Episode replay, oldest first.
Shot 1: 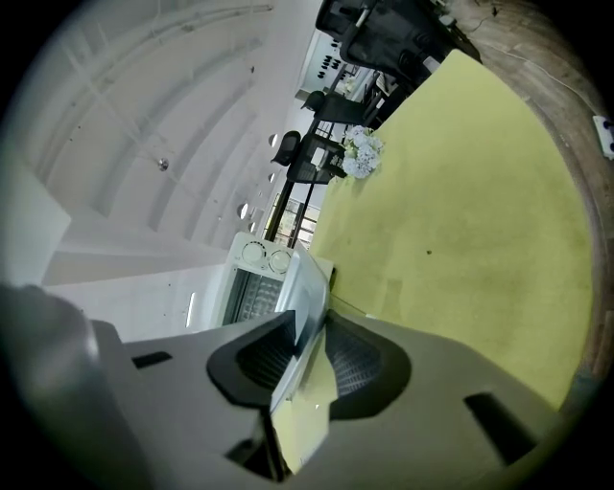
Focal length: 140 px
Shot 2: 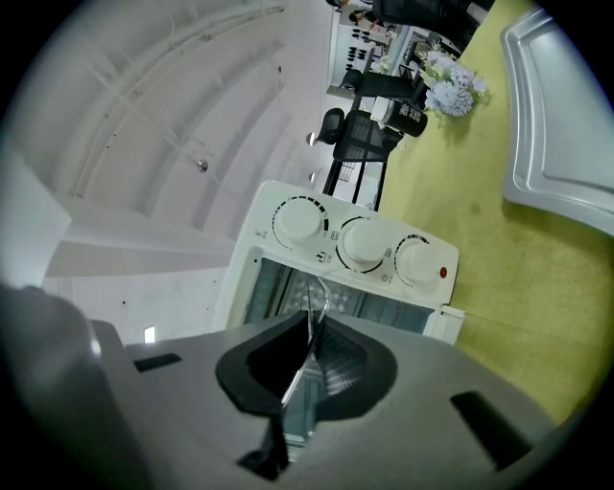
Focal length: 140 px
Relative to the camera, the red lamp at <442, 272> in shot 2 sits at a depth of 0.129m.
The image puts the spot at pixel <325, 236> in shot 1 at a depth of 0.570m.
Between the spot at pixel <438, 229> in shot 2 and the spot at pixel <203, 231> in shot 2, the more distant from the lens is the spot at pixel <203, 231> in shot 2.
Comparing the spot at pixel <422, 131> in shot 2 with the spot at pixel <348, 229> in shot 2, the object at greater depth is the spot at pixel <422, 131> in shot 2.
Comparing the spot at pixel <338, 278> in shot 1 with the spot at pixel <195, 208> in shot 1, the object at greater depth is the spot at pixel <195, 208> in shot 1.
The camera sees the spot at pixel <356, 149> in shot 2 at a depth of 0.760m.
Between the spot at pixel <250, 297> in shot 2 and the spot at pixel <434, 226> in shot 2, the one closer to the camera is the spot at pixel <250, 297> in shot 2.
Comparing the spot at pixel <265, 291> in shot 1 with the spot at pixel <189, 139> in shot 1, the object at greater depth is the spot at pixel <189, 139> in shot 1.
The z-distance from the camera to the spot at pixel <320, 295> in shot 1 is 0.106m.
